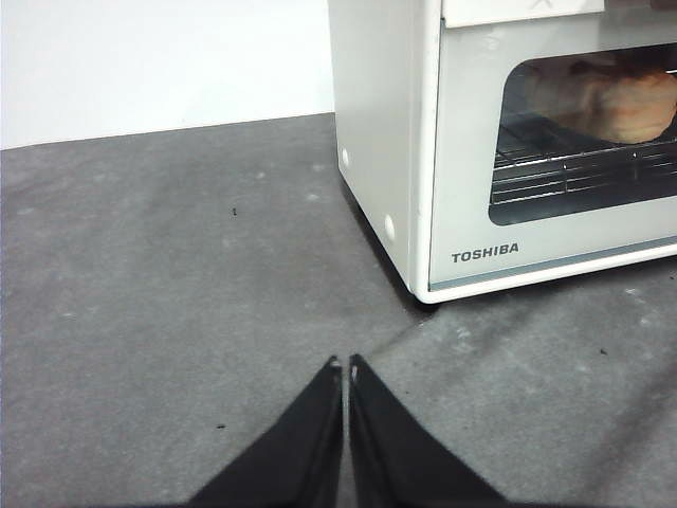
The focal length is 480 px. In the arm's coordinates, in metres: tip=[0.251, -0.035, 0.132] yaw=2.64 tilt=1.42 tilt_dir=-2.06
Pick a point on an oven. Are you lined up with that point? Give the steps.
Oven: at (471, 193)
Spot straight below the gripper: below the image
Error right in the image ≈ 0.065 m
Error up in the image ≈ 0.131 m
Image right, in the arm's axes = (cos(yaw), sin(yaw)) = (cos(2.64), sin(2.64)) = (-0.877, 0.481)
Image up, in the arm's axes = (-sin(yaw), cos(yaw)) = (-0.481, -0.877)
Move = error right × image right + error up × image up = 0.065 × (-0.877, 0.481) + 0.131 × (-0.481, -0.877) = (-0.120, -0.084) m
Goal = tip + move = (0.251, -0.035) + (-0.120, -0.084) = (0.131, -0.119) m
Length of the move = √((-0.120)² + (-0.084)²) = 0.146 m
Lined up (within 0.02 m)? 0.146 ≥ 0.02, so no
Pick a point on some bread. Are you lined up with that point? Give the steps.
Bread: at (619, 105)
Spot straight below the gripper: below the image
Error right in the image ≈ 0.166 m
Error up in the image ≈ 0.192 m
Image right, in the arm's axes = (cos(yaw), sin(yaw)) = (cos(2.64), sin(2.64)) = (-0.877, 0.481)
Image up, in the arm's axes = (-sin(yaw), cos(yaw)) = (-0.481, -0.877)
Move = error right × image right + error up × image up = 0.166 × (-0.877, 0.481) + 0.192 × (-0.481, -0.877) = (-0.238, -0.089) m
Goal = tip + move = (0.251, -0.035) + (-0.238, -0.089) = (0.013, -0.124) m
Length of the move = √((-0.238)² + (-0.089)²) = 0.254 m
Lined up (within 0.02 m)? 0.254 ≥ 0.02, so no
